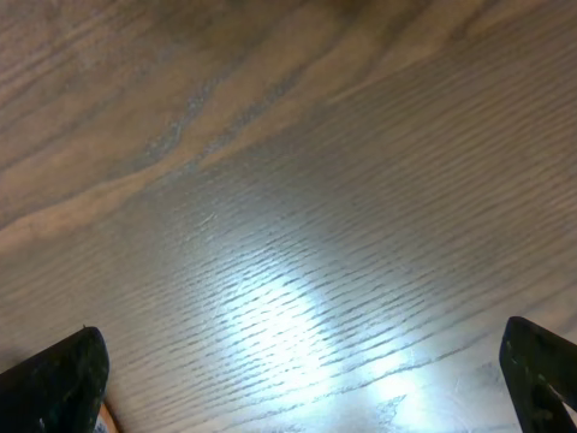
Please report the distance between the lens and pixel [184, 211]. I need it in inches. Estimated at 8.6 in.
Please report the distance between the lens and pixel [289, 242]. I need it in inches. Estimated at 8.7 in.
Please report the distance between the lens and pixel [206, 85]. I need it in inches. Estimated at 7.9 in.
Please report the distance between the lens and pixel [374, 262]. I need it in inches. Estimated at 8.7 in.
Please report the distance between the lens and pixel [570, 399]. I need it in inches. Estimated at 2.8 in.
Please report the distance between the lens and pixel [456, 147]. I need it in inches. Estimated at 8.0 in.
